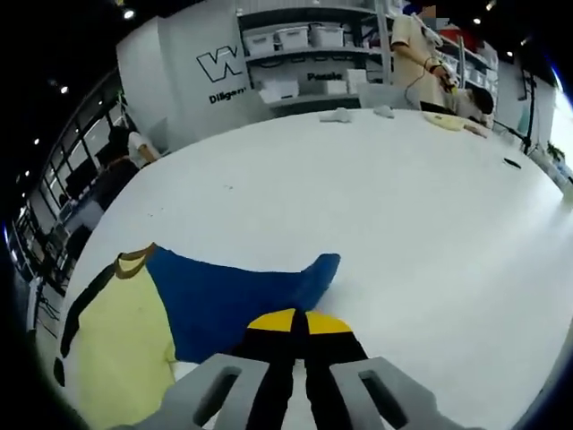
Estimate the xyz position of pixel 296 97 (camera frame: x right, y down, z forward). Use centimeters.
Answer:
(-0.2, -141.4, 175.8)

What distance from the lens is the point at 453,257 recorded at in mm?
188

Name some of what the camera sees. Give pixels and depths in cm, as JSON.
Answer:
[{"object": "blue sleeve", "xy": [237, 295], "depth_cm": 19.9}]

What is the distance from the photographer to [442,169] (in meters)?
0.333

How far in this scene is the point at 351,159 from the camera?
39.8 cm

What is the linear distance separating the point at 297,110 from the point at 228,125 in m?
0.920

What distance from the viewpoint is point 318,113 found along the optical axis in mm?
793

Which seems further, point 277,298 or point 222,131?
point 222,131

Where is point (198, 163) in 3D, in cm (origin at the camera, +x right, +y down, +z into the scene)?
(-33.2, -20.6, 55.1)

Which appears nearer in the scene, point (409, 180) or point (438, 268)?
point (438, 268)

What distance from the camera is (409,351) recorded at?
0.424 ft

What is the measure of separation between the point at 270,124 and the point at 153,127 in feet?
5.767

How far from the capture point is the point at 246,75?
1.742 meters

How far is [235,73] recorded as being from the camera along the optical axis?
1693 mm

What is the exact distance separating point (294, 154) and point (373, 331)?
42.2 centimetres

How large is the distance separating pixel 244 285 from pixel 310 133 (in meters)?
0.518

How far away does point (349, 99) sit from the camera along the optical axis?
80.09 inches

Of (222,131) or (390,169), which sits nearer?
(390,169)
